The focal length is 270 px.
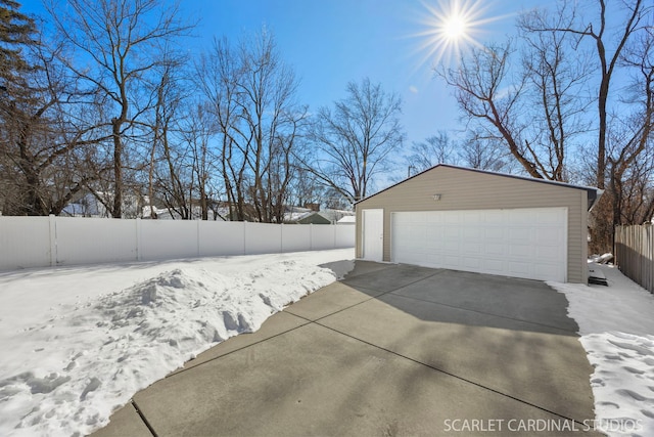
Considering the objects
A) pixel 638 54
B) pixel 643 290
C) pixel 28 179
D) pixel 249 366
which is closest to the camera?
pixel 249 366

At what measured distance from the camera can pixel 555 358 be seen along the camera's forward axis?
116 inches

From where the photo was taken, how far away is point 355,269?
845 centimetres

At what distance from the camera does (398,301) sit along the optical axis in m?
5.05

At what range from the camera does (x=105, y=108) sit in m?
10.4

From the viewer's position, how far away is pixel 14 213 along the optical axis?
29.3 feet

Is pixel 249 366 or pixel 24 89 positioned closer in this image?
pixel 249 366

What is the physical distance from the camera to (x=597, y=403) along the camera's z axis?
7.25 feet

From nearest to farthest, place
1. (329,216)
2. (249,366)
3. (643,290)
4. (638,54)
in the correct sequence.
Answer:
(249,366) < (643,290) < (638,54) < (329,216)

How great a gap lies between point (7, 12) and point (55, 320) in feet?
28.0

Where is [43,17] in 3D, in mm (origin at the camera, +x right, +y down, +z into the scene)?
(-7634, -5392, 7164)

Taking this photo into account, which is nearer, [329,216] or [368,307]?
[368,307]

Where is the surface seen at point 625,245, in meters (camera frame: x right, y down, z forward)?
(9.21, 0.82, 8.20)

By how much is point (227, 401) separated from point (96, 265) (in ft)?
28.3

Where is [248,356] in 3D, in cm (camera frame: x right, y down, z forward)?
(-87, 154, 296)

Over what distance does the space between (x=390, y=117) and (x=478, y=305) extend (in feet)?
63.1

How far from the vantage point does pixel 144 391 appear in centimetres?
233

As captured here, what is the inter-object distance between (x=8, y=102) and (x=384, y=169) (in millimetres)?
21040

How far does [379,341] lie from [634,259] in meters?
8.44

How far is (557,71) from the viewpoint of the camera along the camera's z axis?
1389cm

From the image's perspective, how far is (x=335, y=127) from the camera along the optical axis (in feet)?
70.6

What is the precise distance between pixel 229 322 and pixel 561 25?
772 inches
